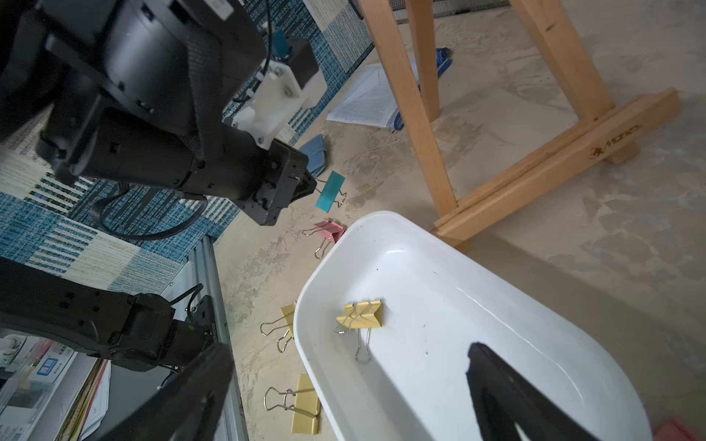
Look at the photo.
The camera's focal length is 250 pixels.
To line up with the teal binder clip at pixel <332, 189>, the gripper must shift left.
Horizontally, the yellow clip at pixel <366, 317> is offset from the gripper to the right.
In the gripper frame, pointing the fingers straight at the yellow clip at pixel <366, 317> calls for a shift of 1.8 cm to the right and 12.6 cm down.
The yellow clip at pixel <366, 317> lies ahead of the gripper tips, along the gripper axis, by 13.7 cm.
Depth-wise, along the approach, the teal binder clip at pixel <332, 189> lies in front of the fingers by 22.9 cm.
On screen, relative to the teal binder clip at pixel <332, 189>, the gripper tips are lower.
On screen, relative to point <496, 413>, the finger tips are higher.
